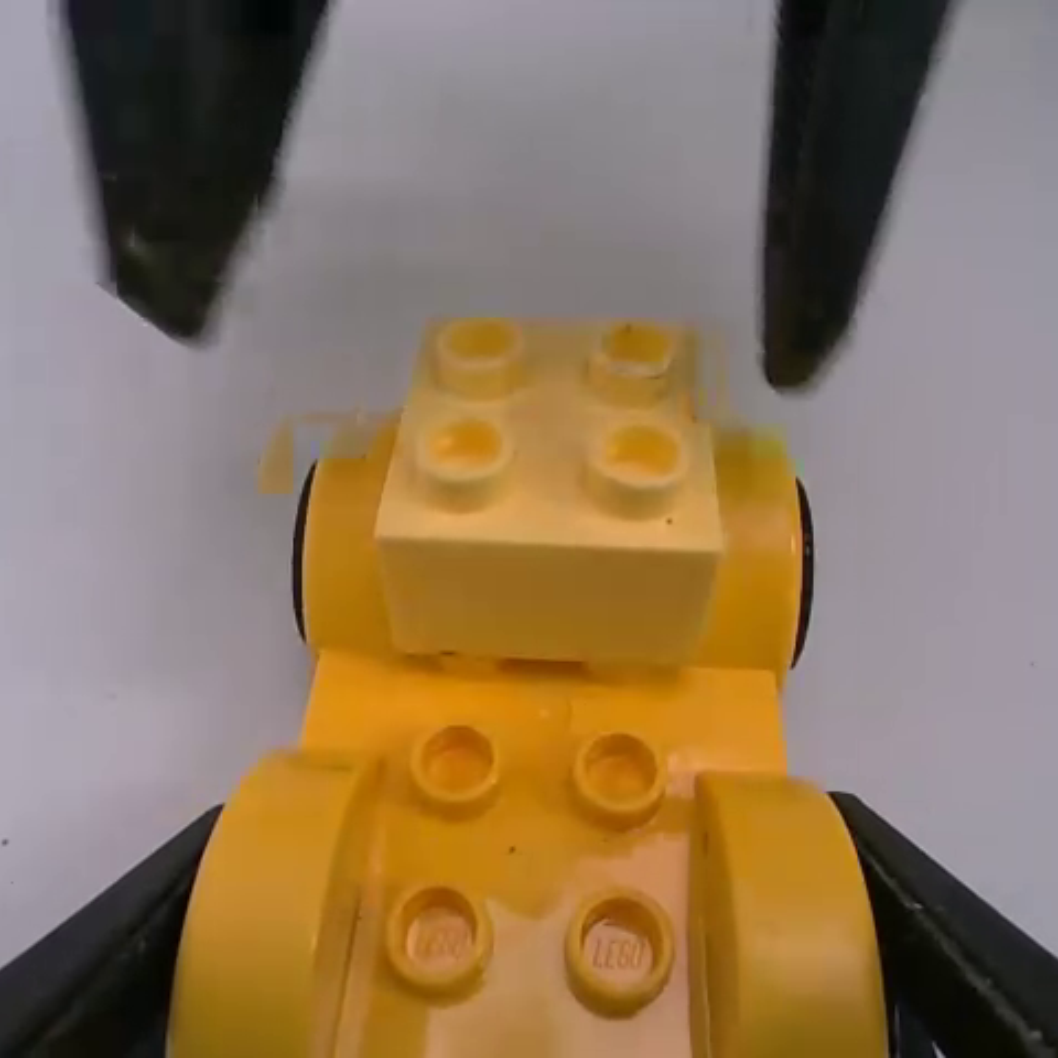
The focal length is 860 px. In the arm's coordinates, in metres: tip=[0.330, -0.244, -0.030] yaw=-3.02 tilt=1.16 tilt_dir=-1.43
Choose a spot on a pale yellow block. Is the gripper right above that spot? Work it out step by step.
Pale yellow block: pixel (549, 580)
Going straight down, the gripper lands at: (528, 849)
Offset right in the image ≈ 0.004 m
Offset up in the image ≈ 0.016 m
Image right, in the arm's axes = (cos(yaw), sin(yaw)) = (cos(-3.02), sin(-3.02)) = (-0.993, -0.121)
Image up, in the arm's axes = (-sin(yaw), cos(yaw)) = (0.121, -0.993)
Move = offset right · image right + offset up · image up = 0.004 · (-0.993, -0.121) + 0.016 · (0.121, -0.993) = (-0.002, -0.016) m
New position = tip + move = (0.330, -0.244) + (-0.002, -0.016) = (0.328, -0.260) m
Distance to move = √((-0.002)² + (-0.016)²) = 0.016 m
Lined up (within 0.02 m)? 0.016 < 0.02, so yes
